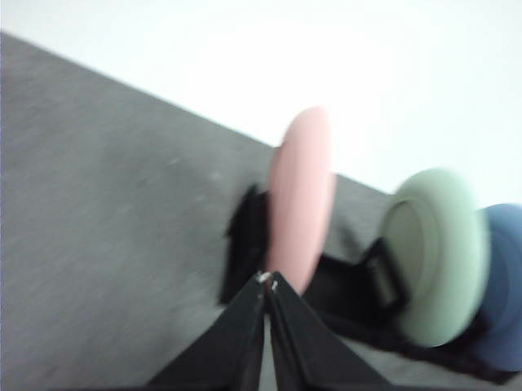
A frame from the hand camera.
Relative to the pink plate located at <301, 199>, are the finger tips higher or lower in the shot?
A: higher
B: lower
B
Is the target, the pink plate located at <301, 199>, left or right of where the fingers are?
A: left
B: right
B
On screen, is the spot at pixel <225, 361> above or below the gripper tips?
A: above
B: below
B
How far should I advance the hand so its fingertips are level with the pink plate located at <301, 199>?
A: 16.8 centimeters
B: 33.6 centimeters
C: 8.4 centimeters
A
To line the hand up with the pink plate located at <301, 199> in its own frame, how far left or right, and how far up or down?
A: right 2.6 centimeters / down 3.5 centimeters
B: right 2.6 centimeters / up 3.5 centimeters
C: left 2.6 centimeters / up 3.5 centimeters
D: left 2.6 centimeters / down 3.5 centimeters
A
